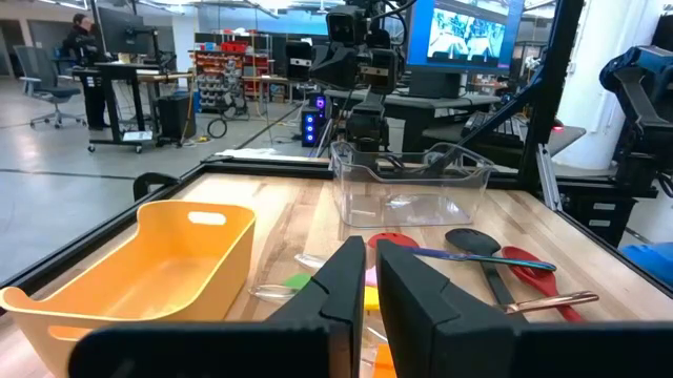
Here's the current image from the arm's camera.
Question: Say whether the spot at column 535, row 255 is located less than 20 cm from the camera that shot this. (yes/no)
Answer: no

Question: How far does the spot at column 122, row 32 lie from the point of view of this shot?
Answer: roughly 331.7 cm

Question: Which is the closer of the two, the spot at column 490, row 297 or the spot at column 428, row 332?
Answer: the spot at column 428, row 332

Question: Camera-to-spot at column 596, row 109 range?
Answer: roughly 318.7 cm

Question: what depth is the spot at column 185, row 271 at
Answer: roughly 41.3 cm

Question: what is distance of the spot at column 606, row 239 to the camera
Answer: roughly 88.0 cm

